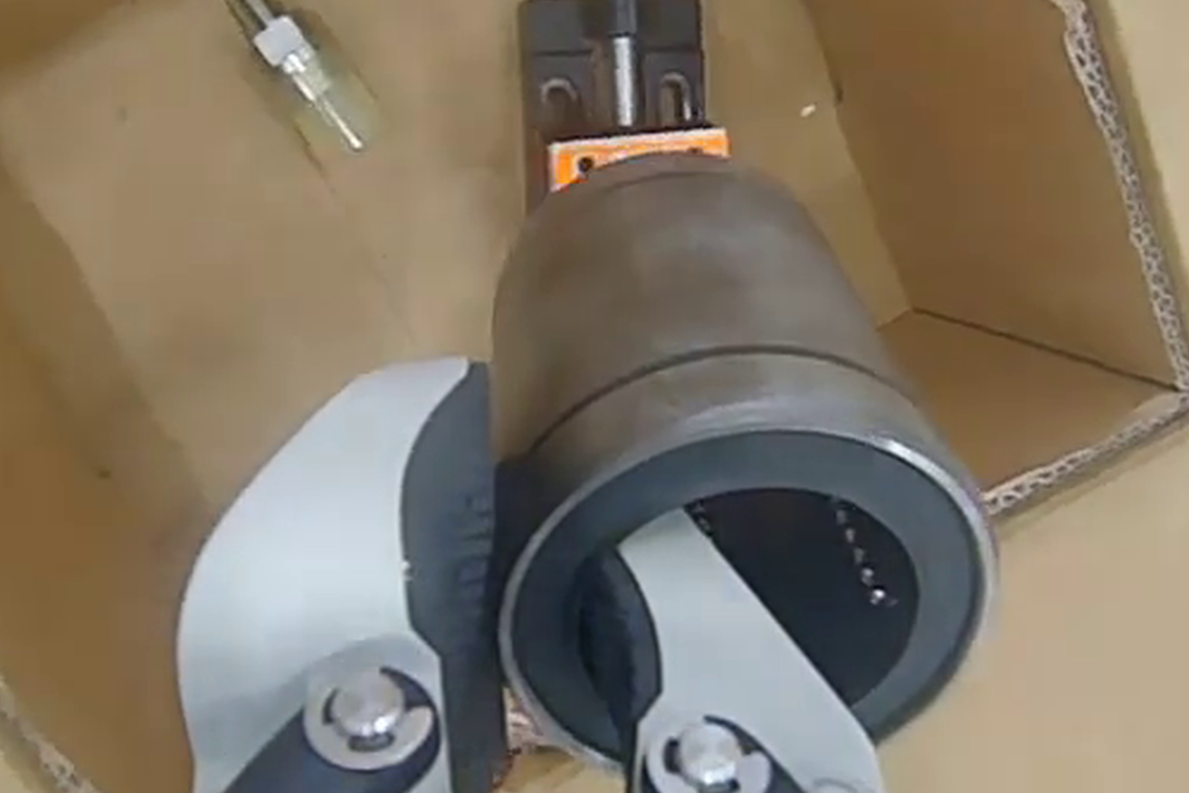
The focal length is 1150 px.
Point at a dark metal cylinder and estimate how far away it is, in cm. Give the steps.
Position in the image: (694, 353)
Opposite edges: (501, 470), (935, 428)
Apparent size = √((935 − 501)² + (470 − 428)²) = 436 px
Actual size ≈ 4.7 cm
Distance = focal length × actual size ÷ apparent size = 1150 × 4.7 ÷ 436 = 12.4 cm
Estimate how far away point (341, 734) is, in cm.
8.9
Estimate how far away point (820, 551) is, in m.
0.142
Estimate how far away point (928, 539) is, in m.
0.121
